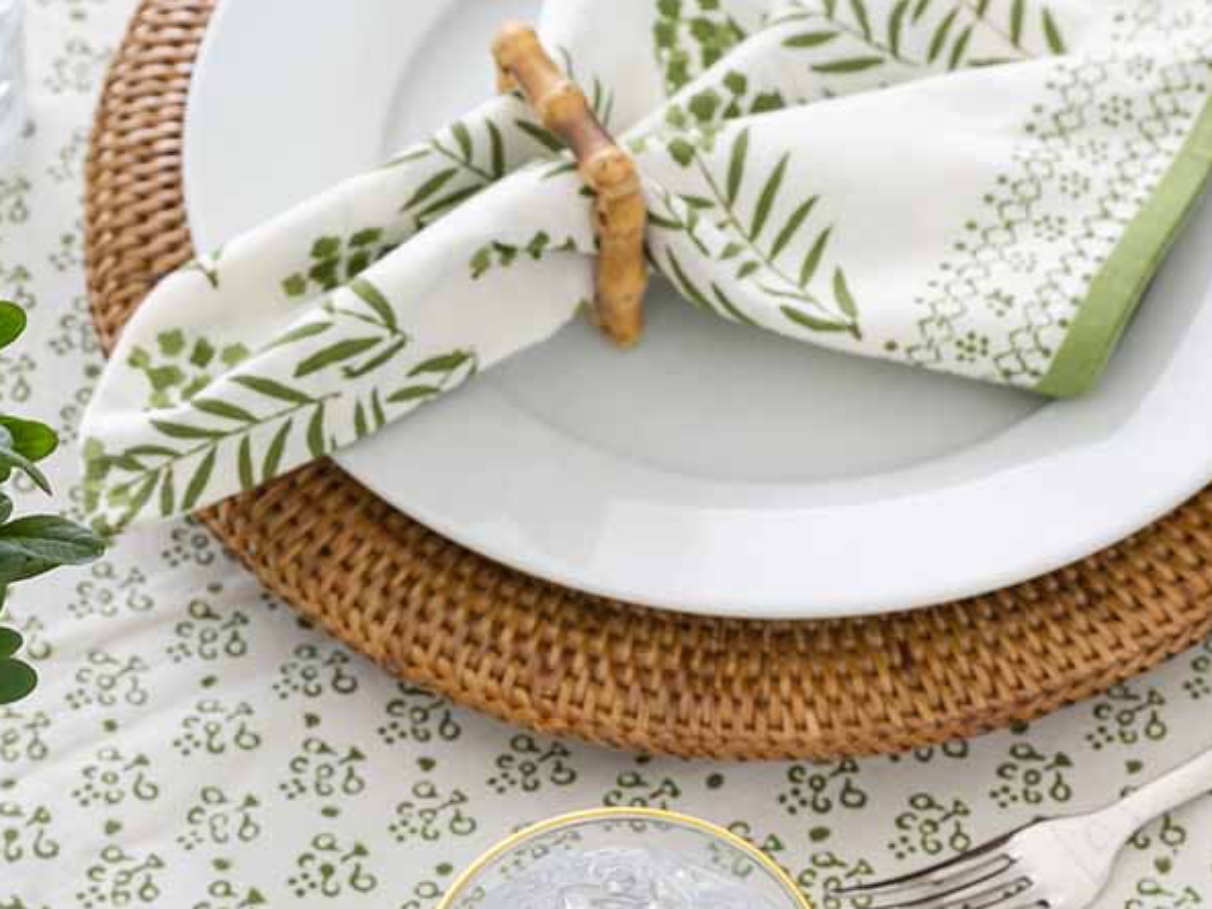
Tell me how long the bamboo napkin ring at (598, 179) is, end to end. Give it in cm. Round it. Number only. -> 7
